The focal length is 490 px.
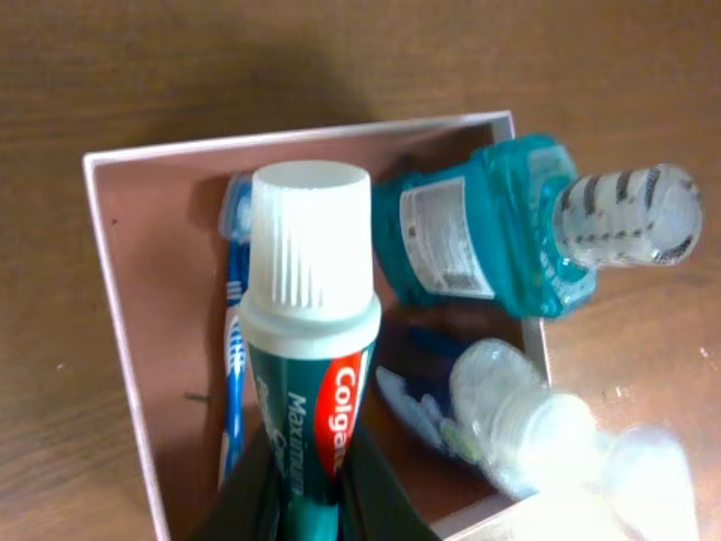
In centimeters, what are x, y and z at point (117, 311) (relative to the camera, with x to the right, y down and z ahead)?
(-12.3, 2.1, 23.7)

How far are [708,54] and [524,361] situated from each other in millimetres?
407

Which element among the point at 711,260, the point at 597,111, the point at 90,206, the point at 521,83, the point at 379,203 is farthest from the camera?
the point at 711,260

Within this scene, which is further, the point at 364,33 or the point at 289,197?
the point at 364,33

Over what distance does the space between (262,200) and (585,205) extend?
14.2cm

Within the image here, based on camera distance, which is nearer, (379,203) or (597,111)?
(379,203)

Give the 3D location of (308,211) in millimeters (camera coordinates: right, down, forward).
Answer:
(-7, -8, 64)

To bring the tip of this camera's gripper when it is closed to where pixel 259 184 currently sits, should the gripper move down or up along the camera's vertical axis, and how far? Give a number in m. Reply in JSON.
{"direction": "up", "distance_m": 0.046}

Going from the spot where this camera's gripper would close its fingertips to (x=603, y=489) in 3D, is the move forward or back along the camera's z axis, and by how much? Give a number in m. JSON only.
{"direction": "forward", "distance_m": 0.090}

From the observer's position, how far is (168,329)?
26.0cm

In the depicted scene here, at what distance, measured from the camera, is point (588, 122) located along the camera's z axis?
0.401 meters

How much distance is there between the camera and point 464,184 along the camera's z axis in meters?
0.225

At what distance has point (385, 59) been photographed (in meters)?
0.321

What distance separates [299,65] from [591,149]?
24.5cm

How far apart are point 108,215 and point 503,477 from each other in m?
0.231

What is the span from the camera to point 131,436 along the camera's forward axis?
9.93 inches

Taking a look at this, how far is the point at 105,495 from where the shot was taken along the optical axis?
24.6 centimetres

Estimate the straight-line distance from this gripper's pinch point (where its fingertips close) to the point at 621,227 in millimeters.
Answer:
125

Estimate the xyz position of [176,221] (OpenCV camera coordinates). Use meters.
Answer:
(-0.102, -0.027, 0.261)

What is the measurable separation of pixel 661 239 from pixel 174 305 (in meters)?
0.223

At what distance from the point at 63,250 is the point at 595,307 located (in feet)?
1.246

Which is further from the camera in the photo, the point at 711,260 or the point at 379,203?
the point at 711,260

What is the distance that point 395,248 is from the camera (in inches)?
11.34

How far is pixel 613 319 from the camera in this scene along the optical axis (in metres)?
0.413

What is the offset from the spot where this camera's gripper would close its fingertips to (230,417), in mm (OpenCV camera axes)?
(-64, 49, 177)

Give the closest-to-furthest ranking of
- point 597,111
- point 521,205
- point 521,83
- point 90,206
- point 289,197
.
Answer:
1. point 289,197
2. point 521,205
3. point 90,206
4. point 521,83
5. point 597,111

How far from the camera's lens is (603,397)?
0.409m
